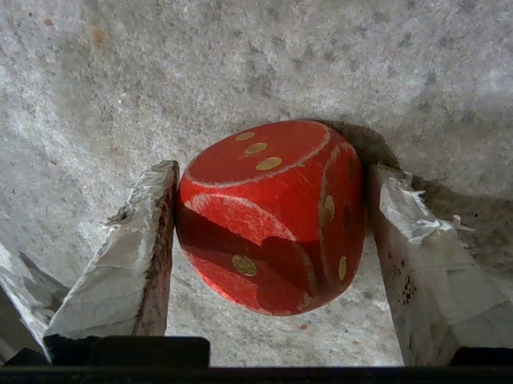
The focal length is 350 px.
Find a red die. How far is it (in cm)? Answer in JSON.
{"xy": [270, 218], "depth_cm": 8.6}
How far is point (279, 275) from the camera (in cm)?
9.4
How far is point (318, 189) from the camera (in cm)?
8.8
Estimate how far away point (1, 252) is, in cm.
41.7
